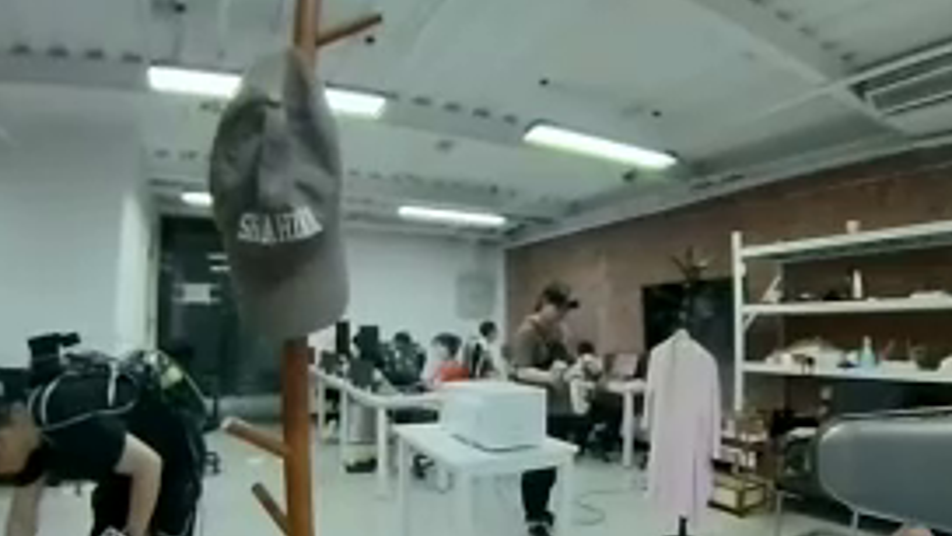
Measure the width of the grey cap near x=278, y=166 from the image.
Approximately 11.8 cm.
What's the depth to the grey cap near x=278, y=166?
Maybe 45.4 cm.
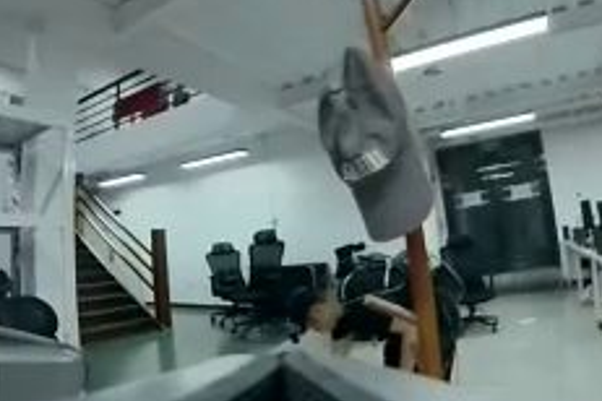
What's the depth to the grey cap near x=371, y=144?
Maybe 52.0 cm.
